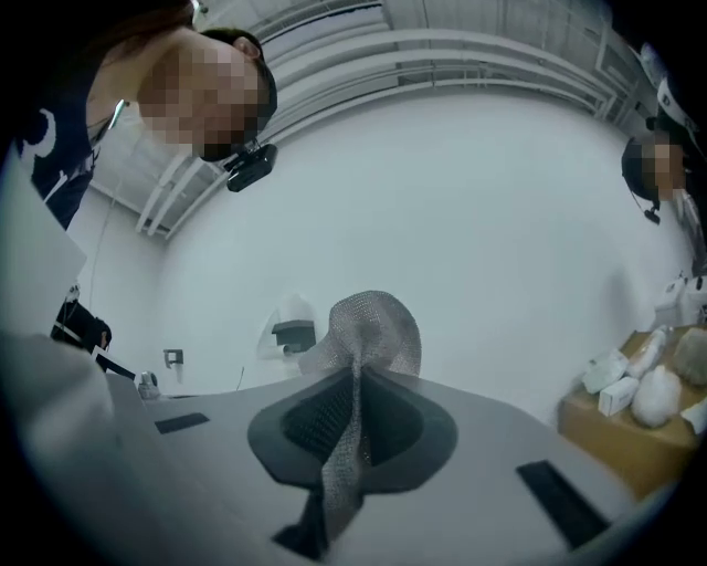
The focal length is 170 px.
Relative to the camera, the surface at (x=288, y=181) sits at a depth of 33.7in.
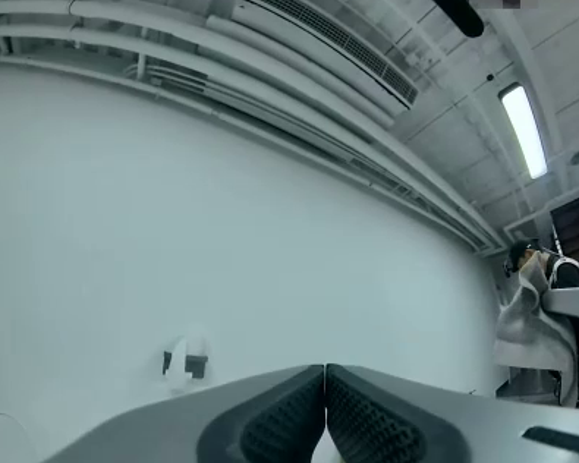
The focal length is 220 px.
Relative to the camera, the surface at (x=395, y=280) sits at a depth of 66.6in.
